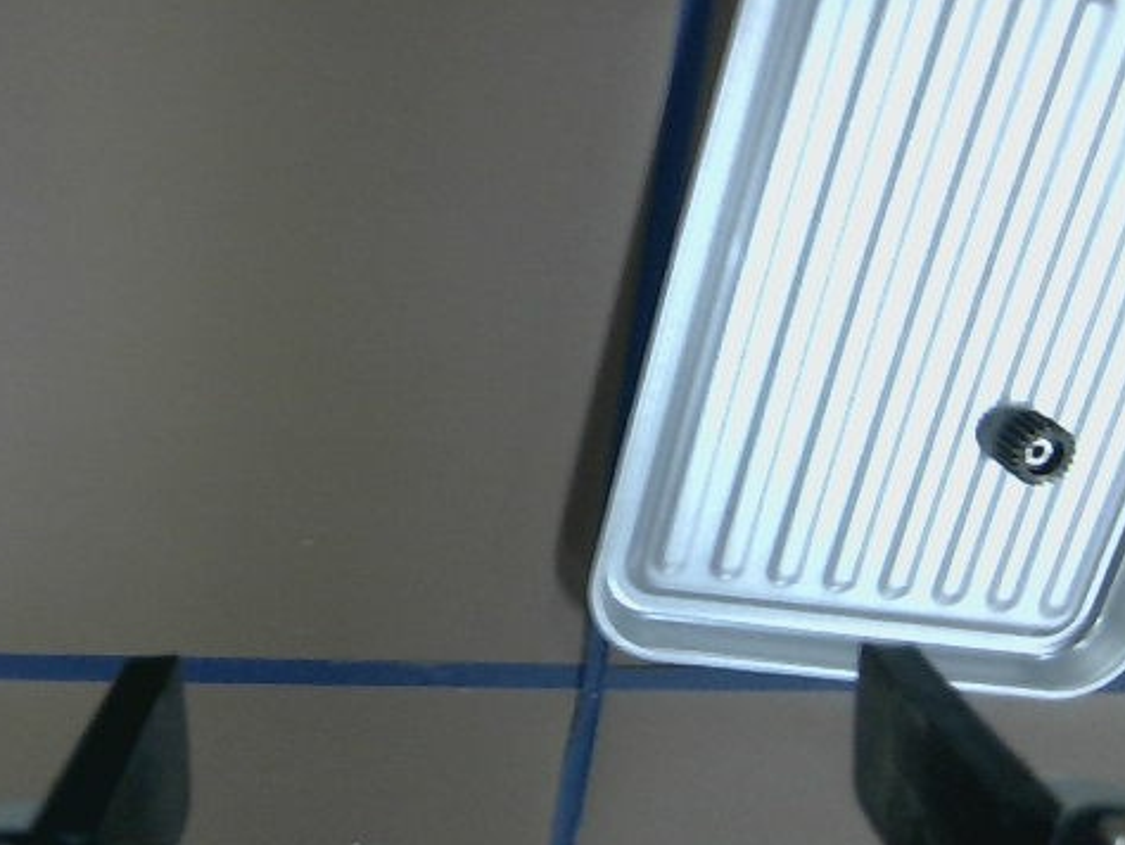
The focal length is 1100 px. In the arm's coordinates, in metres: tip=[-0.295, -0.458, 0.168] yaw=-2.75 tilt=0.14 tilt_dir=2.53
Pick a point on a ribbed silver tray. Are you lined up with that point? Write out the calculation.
Ribbed silver tray: pixel (936, 226)
Spot straight below the gripper: (427, 336)
Offset right in the image: about 0.157 m
Offset up in the image: about 0.028 m
Image right, in the arm's axes = (cos(yaw), sin(yaw)) = (cos(-2.75), sin(-2.75)) = (-0.924, -0.382)
Image up, in the arm's axes = (-sin(yaw), cos(yaw)) = (0.382, -0.924)
Move = offset right * image right + offset up * image up = 0.157 * (-0.924, -0.382) + 0.028 * (0.382, -0.924) = (-0.134, -0.086) m
New position = tip + move = (-0.295, -0.458) + (-0.134, -0.086) = (-0.429, -0.544) m
Length of the move = sqrt((-0.134)^2 + (-0.086)^2) = 0.159 m
Lined up (within 0.02 m)? 0.159 >= 0.02, so no
